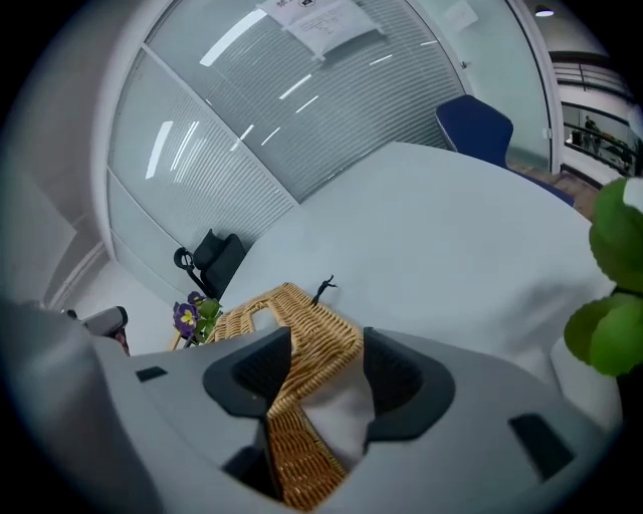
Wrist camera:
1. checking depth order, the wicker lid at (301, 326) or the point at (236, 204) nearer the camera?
the wicker lid at (301, 326)
